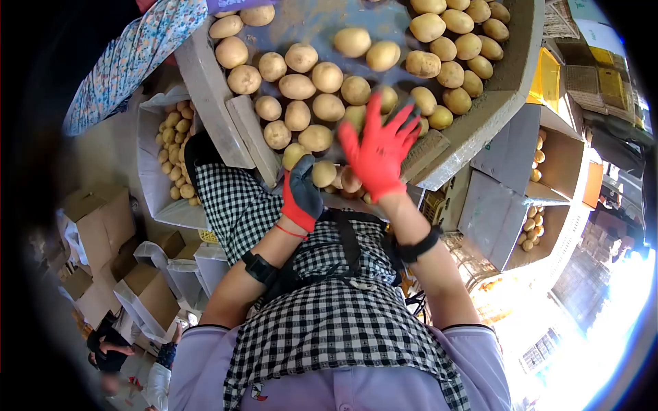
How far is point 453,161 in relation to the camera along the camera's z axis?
31.3 centimetres

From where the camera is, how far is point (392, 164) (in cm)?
33.0

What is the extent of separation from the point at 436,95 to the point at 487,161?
356mm

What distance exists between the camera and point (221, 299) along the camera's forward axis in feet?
0.860

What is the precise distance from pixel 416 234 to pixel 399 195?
0.067 m

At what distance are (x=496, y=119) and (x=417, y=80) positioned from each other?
0.535 ft

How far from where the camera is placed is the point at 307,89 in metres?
0.303

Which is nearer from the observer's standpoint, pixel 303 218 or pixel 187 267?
pixel 303 218

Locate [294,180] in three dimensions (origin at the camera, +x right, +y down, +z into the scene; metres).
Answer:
(-0.075, -0.028, 0.345)

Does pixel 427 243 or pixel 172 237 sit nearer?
pixel 427 243

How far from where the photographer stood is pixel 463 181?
26.05 inches

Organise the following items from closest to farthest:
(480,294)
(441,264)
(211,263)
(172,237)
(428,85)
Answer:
(441,264)
(428,85)
(480,294)
(211,263)
(172,237)

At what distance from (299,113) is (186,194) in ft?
2.086

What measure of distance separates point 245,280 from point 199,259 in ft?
3.383

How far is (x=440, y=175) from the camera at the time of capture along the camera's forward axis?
32.8 cm

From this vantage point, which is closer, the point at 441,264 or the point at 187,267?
the point at 441,264

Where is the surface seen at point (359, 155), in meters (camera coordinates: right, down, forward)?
(0.031, -0.064, 0.317)

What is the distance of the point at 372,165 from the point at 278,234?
7.39 inches

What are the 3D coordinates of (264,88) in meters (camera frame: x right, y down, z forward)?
(-0.138, -0.199, 0.330)

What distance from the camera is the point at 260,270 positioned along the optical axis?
311mm

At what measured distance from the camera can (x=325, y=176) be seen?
0.408 metres

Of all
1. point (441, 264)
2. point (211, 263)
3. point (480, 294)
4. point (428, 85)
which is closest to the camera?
point (441, 264)

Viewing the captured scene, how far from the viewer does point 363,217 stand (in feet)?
1.778
